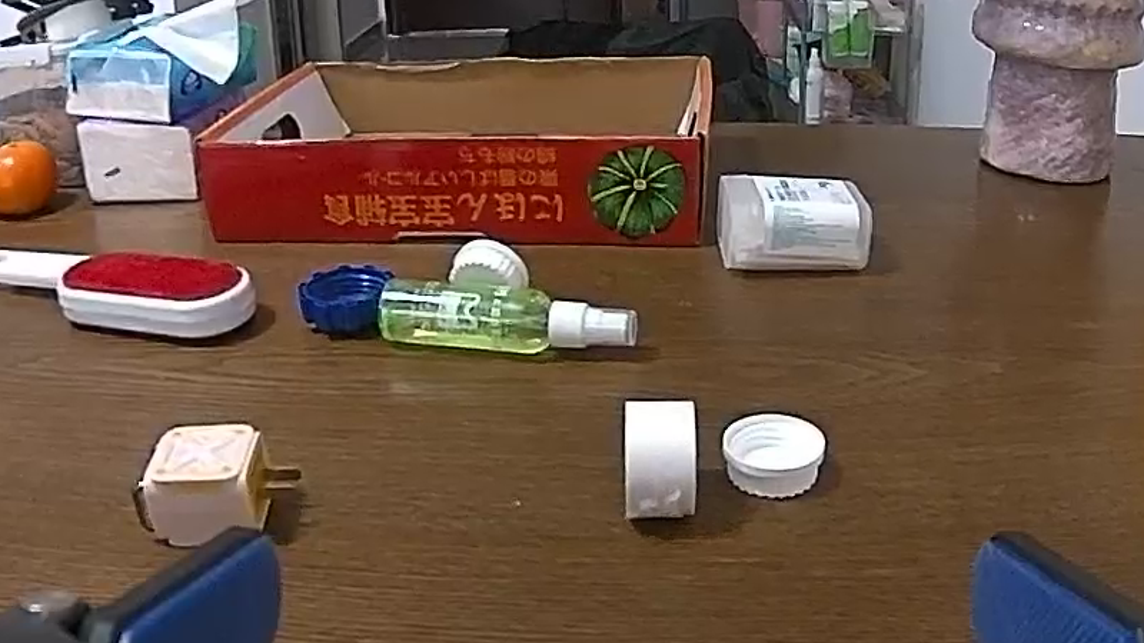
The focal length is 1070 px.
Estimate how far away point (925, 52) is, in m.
2.20
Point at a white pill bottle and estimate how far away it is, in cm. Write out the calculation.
Location: (794, 223)
Edge pixels: (717, 223), (873, 223)
Apparent span = 873 - 717 = 156 px
True span ≈ 8.9 cm
Depth = focal length · true span / apparent span = 1070 · 8.9 / 156 = 61.0 cm
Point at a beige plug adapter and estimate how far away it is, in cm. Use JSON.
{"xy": [205, 483], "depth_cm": 37.2}
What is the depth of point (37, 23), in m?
0.79
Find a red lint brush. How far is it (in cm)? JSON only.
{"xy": [133, 290], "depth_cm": 53.9}
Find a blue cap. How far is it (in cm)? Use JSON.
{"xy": [345, 297], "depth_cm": 54.9}
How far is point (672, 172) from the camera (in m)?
0.63
